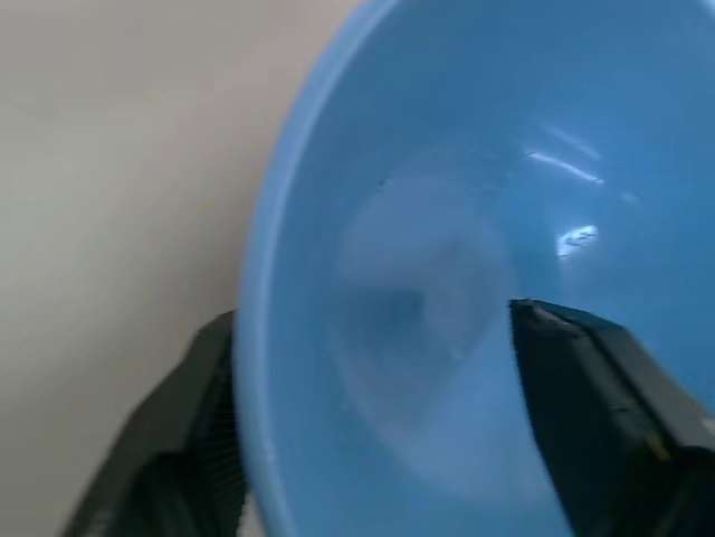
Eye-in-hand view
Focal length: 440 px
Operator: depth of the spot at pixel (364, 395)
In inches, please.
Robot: approx. 4.2 inches
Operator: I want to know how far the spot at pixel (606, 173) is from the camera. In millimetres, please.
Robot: approx. 124 millimetres
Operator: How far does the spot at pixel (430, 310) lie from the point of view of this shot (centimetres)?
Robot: approx. 11.7 centimetres
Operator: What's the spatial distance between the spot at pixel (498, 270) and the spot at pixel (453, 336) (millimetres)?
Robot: approx. 23 millimetres
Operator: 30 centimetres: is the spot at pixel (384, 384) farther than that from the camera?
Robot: no
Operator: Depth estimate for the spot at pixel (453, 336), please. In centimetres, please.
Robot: approx. 12.0 centimetres
